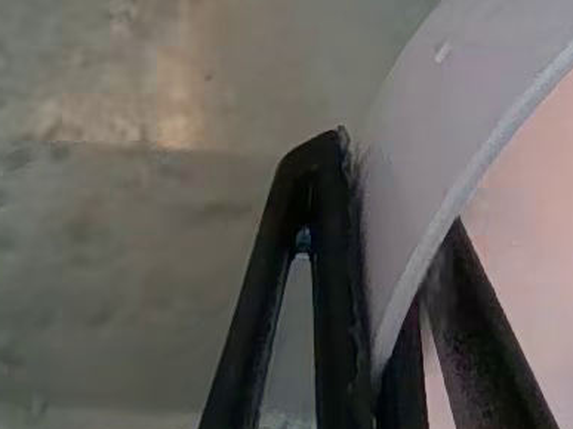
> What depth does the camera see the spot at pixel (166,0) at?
337 millimetres.
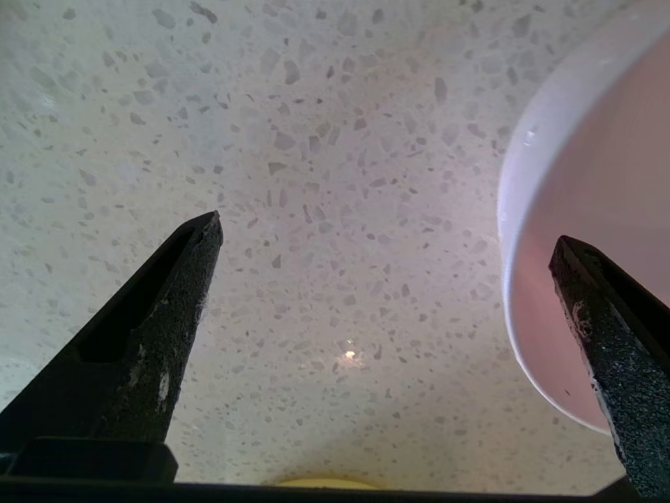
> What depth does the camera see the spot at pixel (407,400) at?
179 millimetres.
